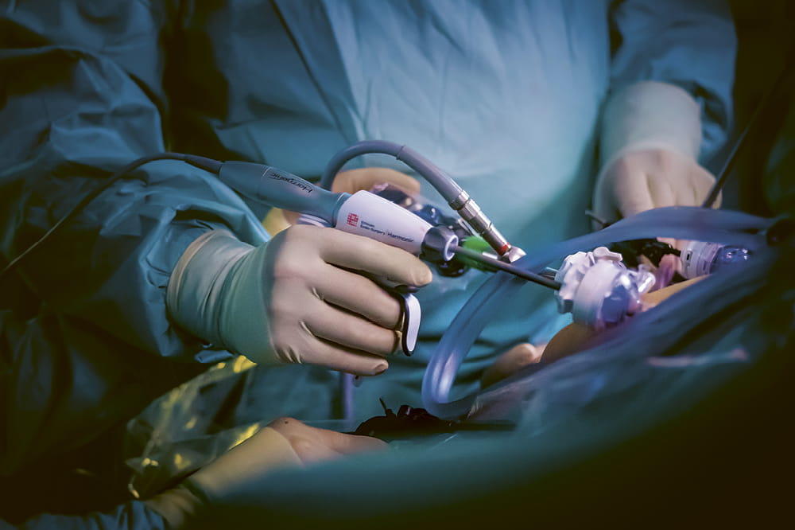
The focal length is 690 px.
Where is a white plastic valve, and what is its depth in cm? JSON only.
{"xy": [600, 287], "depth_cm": 39.3}
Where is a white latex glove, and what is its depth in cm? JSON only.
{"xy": [295, 297], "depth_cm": 46.8}
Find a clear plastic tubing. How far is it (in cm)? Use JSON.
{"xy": [544, 256], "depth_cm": 45.4}
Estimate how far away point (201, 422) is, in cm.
55.2
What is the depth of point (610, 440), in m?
0.27
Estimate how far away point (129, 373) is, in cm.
54.6
